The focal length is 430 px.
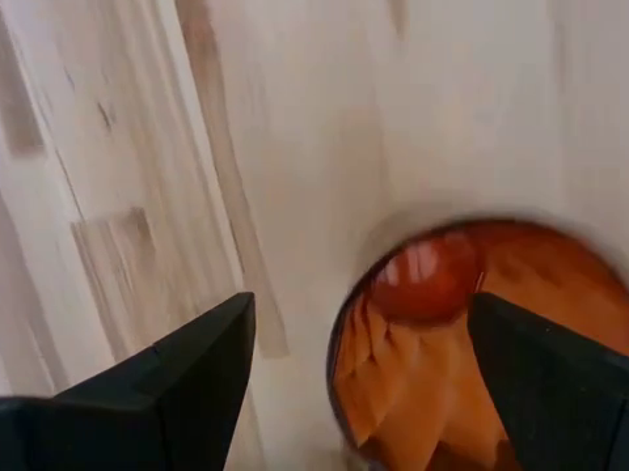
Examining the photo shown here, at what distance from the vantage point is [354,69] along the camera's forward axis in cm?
21.8

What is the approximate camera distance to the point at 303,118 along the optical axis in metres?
0.224

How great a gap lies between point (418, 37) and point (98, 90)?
169 mm

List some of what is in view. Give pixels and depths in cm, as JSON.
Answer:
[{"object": "red-orange cup", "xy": [422, 280], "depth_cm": 23.5}]

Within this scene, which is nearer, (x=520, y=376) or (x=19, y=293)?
(x=520, y=376)

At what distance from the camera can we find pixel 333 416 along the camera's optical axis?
25.1cm

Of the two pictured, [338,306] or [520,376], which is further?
[338,306]

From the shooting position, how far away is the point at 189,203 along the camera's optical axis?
235mm

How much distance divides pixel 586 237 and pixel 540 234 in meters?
0.025

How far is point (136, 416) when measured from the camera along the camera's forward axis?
0.052 metres

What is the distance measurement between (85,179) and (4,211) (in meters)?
0.052

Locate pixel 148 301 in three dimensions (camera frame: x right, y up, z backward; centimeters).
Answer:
(-9.5, -3.8, -24.6)

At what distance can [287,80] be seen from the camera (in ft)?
0.725

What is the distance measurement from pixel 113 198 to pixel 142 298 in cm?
5.9

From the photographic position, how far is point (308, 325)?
0.243 meters

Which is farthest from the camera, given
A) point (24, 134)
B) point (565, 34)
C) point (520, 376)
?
point (24, 134)

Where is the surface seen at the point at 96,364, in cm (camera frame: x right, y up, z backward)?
(-13.0, -7.7, -25.5)

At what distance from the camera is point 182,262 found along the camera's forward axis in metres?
0.241
